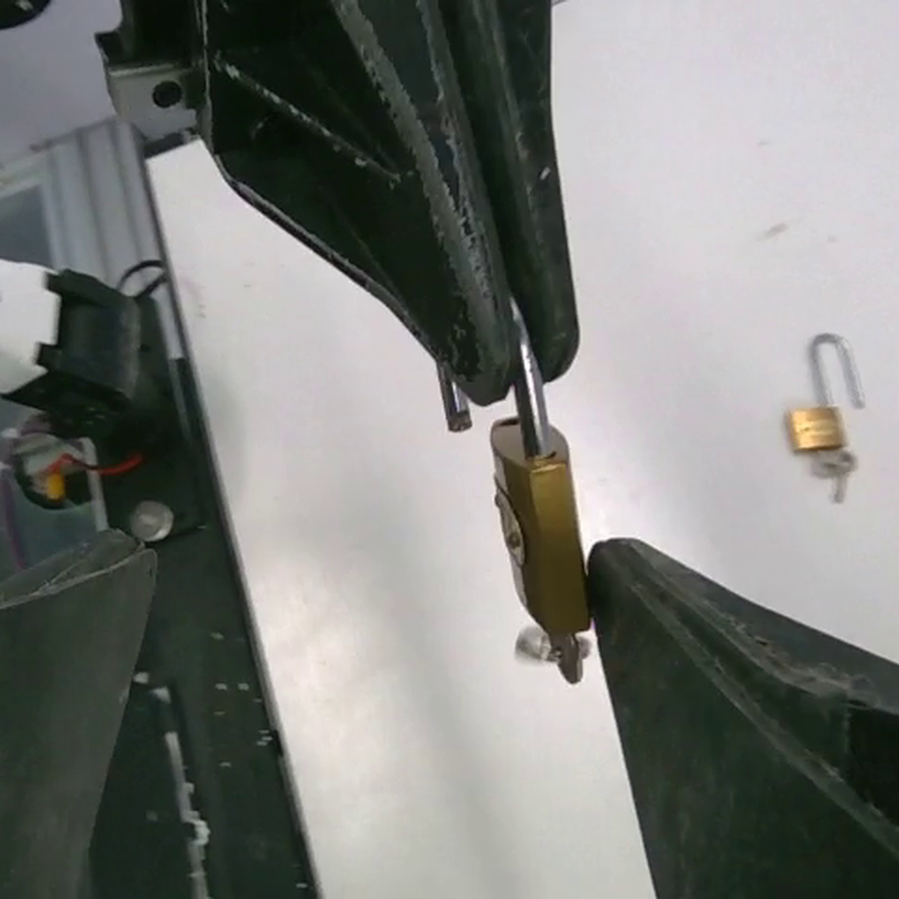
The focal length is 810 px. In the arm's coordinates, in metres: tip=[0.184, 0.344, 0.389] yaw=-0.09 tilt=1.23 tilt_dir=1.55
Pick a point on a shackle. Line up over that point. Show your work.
Shackle: pixel (523, 397)
Going straight down, the gripper lands at: (484, 681)
Offset right in the picture ≈ 0.030 m
Offset up in the picture ≈ 0.019 m
Picture right, in the arm's axes = (cos(yaw), sin(yaw)) = (cos(-0.09), sin(-0.09)) = (0.996, -0.090)
Picture up, in the arm's axes = (-sin(yaw), cos(yaw)) = (0.090, 0.996)
Move = offset right × picture right + offset up × picture up = 0.030 × (0.996, -0.090) + 0.019 × (0.090, 0.996) = (0.032, 0.016) m
New position = tip + move = (0.184, 0.344) + (0.032, 0.016) = (0.216, 0.360) m
Length of the move = √(0.032² + 0.016²) = 0.036 m
Lined up already (within 0.02 m)? 0.036 ≥ 0.02, so no
